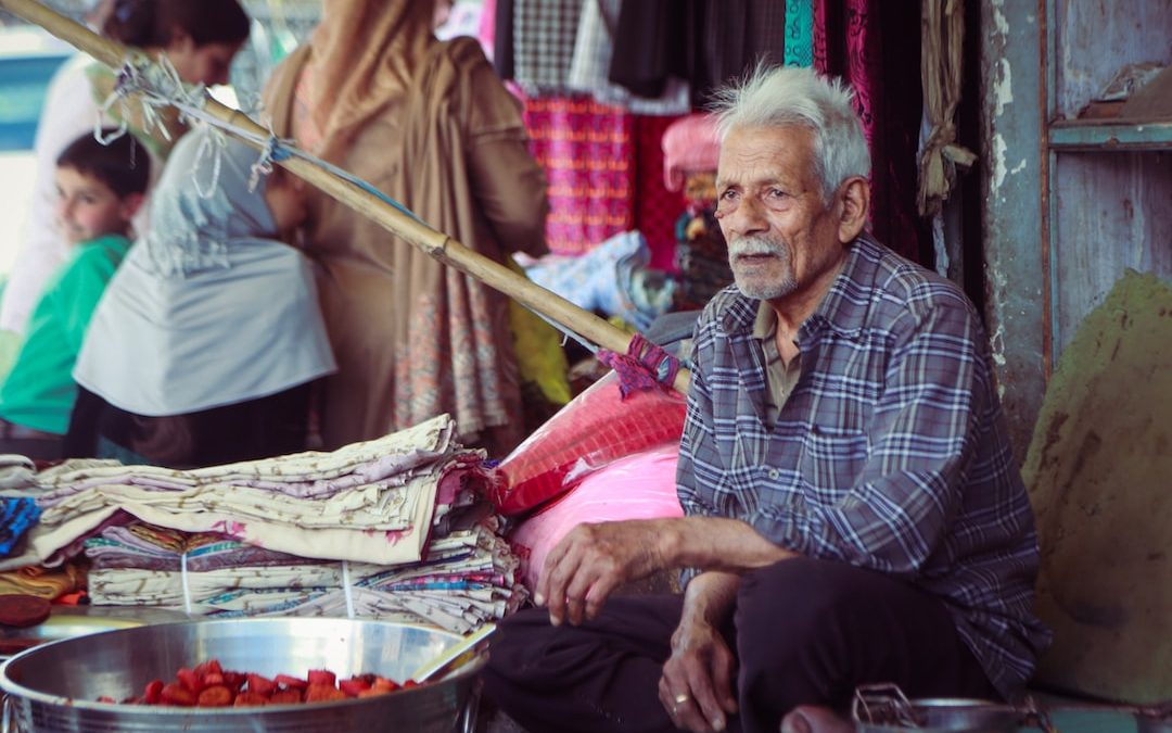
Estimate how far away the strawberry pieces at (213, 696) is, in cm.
210.4
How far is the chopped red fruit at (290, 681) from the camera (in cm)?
222.5
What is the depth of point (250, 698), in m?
2.121
